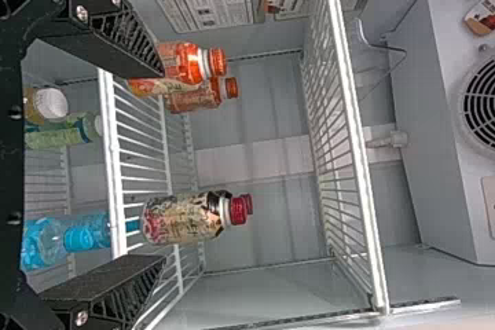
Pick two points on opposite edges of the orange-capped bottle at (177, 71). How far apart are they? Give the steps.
True span ≈ 6.0 cm
Endpoints: (174, 43), (179, 91)
Span in the image = sqrt((179 - 174)^2 + (91 - 43)^2) = 48 px
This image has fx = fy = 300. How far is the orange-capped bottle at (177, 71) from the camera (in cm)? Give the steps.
Depth = focal length * true span / span in the image = 300 * 6.0 / 48 = 37.5 cm
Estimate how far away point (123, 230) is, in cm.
34.0
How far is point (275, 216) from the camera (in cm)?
67.9
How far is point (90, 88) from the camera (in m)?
0.68
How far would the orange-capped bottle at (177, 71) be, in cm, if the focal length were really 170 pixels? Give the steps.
Depth = focal length * true span / span in the image = 170 * 6.0 / 48 = 21.2 cm
